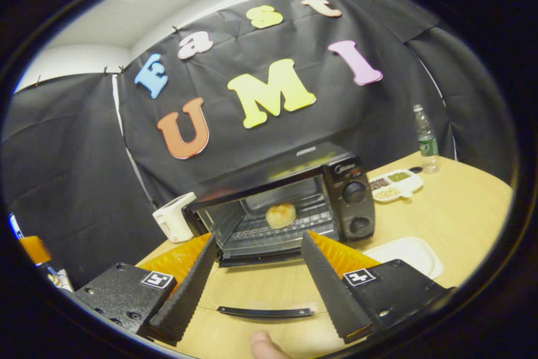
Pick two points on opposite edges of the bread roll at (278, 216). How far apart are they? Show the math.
Actual size ≈ 7.2 cm
Edges: (265, 219), (296, 213)
Size in pixels = sqrt((296 - 265)^2 + (219 - 213)^2) = 32 px
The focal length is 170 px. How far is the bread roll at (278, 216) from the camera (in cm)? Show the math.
Depth = focal length * actual size / size in pixels = 170 * 7.2 / 32 = 38.2 cm
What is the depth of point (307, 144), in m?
0.706
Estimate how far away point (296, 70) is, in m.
0.664
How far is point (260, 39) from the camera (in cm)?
65.8
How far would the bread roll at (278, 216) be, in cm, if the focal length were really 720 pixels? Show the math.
Depth = focal length * actual size / size in pixels = 720 * 7.2 / 32 = 162.0 cm
